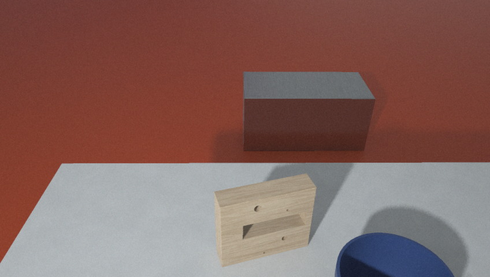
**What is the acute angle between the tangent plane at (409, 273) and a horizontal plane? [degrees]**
76 degrees

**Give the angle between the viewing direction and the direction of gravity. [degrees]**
56 degrees

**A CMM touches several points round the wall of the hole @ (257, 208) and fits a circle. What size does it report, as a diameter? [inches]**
0.4 inches

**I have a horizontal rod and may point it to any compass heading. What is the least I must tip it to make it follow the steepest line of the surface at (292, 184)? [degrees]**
0 degrees

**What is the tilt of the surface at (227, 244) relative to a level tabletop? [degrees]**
90 degrees

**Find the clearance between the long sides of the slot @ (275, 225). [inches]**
1.1 inches

